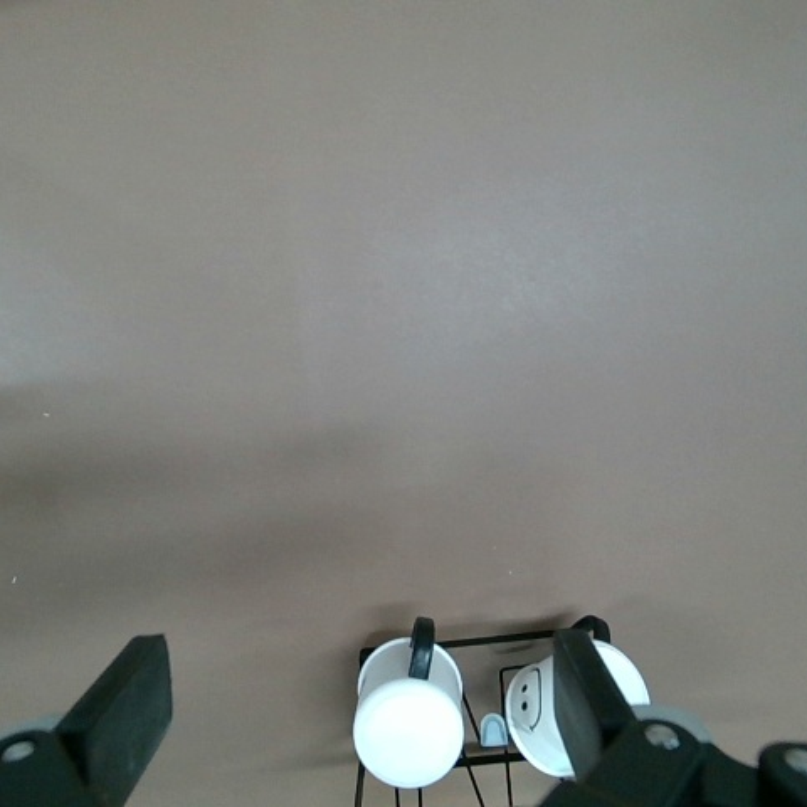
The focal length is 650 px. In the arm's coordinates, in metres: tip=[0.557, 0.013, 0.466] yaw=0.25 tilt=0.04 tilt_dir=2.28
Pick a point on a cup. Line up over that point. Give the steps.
Cup: pixel (407, 722)
Spot straight below the gripper: (398, 428)
Offset right in the picture: about 0.006 m
Offset up in the picture: about -0.213 m
Picture right, in the arm's axes = (cos(yaw), sin(yaw)) = (cos(0.25), sin(0.25)) = (0.969, 0.247)
Picture up, in the arm's axes = (-sin(yaw), cos(yaw)) = (-0.247, 0.969)
Move = offset right * picture right + offset up * picture up = 0.006 * (0.969, 0.247) + (-0.213) * (-0.247, 0.969) = (0.058, -0.205) m
Goal = tip + move = (0.557, 0.013) + (0.058, -0.205) = (0.615, -0.192) m
Length of the move = sqrt(0.058^2 + (-0.205)^2) = 0.213 m
Lined up already (within 0.02 m)? 0.213 >= 0.02, so no
